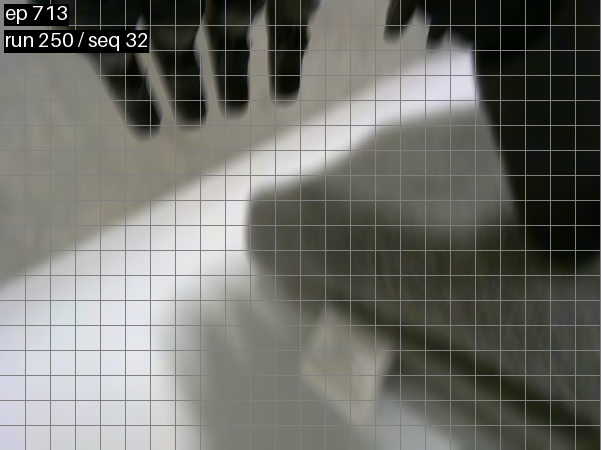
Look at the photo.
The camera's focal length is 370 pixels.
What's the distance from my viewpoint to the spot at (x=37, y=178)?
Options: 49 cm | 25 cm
49 cm
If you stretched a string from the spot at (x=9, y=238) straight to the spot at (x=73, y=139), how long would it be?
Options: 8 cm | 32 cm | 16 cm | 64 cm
16 cm
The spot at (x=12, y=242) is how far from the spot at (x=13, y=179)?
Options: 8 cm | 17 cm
8 cm
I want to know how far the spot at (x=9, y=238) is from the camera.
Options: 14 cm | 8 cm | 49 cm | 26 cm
49 cm
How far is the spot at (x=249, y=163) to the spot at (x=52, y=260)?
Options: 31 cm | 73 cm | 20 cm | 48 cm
31 cm
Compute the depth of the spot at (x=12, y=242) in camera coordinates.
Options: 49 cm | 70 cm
49 cm
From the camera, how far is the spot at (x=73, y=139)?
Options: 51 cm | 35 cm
51 cm
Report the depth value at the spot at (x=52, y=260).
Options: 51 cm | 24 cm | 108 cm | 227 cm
51 cm
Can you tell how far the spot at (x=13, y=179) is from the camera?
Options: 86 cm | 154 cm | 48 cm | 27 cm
48 cm
